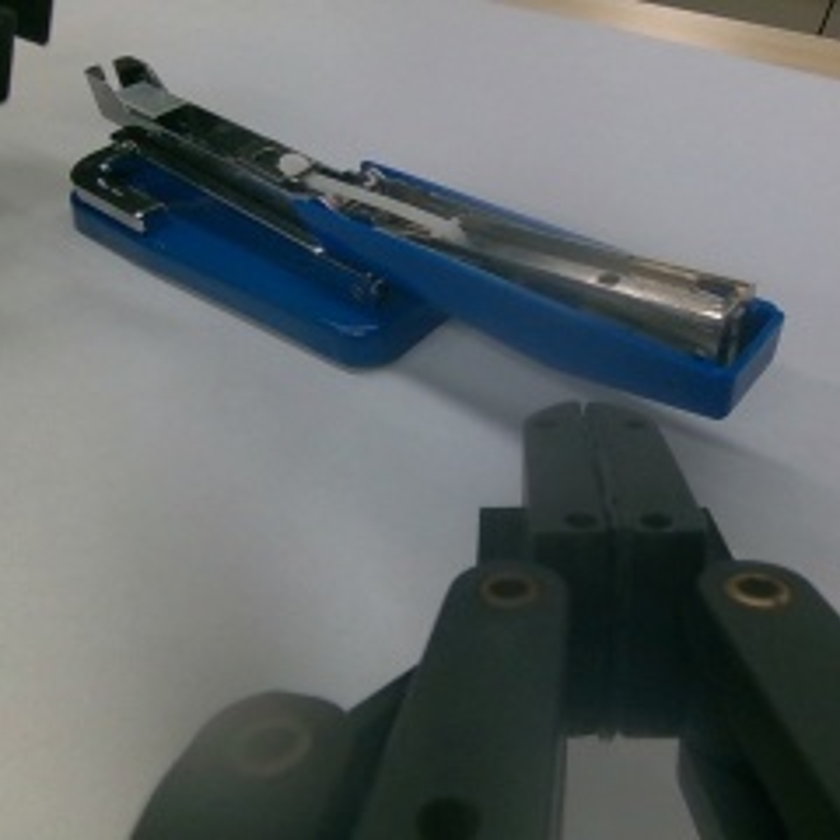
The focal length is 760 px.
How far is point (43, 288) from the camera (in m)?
0.21
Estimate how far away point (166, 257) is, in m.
0.21
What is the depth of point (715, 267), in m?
0.21
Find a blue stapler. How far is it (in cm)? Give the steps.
Location: (355, 253)
Endpoints: (376, 361), (440, 187)
Apparent span = sqrt((440 - 376)^2 + (361 - 187)^2) = 185 px
Physical span: about 4.4 cm
Depth = focal length * physical span / apparent span = 760 * 4.4 / 185 = 18.1 cm
